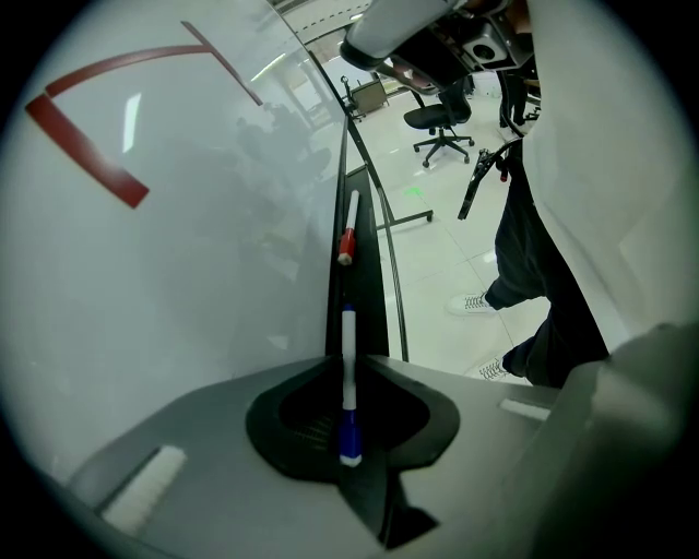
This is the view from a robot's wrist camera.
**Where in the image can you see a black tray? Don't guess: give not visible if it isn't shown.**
x=363, y=294

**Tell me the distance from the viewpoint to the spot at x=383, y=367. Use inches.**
3.3 inches

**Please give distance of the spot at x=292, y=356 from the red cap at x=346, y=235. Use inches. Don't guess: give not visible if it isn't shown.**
4.9 inches

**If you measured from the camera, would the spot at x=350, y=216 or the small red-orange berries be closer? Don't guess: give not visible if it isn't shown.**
not visible

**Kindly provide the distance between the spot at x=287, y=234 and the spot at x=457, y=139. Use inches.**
87.3 inches

